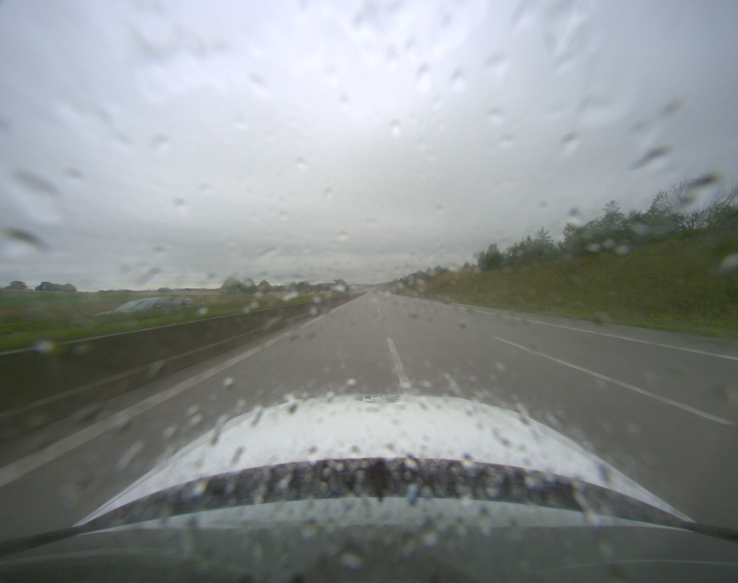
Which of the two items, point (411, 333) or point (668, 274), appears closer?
point (411, 333)

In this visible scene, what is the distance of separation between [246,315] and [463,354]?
6.61 m

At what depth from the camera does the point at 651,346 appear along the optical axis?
7269mm

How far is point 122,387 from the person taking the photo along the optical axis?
4269 mm

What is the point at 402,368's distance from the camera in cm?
554

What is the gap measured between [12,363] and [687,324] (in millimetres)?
17407

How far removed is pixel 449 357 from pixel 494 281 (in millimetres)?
41909

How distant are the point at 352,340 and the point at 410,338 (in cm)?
190

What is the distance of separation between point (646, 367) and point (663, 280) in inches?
623

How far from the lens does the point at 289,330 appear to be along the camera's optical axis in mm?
11384

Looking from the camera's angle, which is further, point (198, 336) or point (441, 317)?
point (441, 317)

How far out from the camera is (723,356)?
6.06m

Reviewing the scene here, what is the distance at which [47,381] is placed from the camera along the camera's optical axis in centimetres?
338

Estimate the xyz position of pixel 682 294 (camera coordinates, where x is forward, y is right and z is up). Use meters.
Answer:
(13.46, 15.02, -0.24)

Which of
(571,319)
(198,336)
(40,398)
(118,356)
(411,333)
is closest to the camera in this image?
(40,398)

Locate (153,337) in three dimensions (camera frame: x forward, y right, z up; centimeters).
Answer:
(506, -404, -86)

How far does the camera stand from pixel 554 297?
22862mm

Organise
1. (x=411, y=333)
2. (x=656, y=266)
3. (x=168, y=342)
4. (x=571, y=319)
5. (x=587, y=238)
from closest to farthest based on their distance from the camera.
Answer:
(x=168, y=342)
(x=411, y=333)
(x=571, y=319)
(x=656, y=266)
(x=587, y=238)

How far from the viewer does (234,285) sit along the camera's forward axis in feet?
237

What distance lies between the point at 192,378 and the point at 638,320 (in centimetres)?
1636

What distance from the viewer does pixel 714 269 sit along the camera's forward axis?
13870 millimetres

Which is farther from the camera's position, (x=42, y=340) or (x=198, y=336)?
(x=198, y=336)

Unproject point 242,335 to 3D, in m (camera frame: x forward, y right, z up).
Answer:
(8.16, -3.90, -1.34)
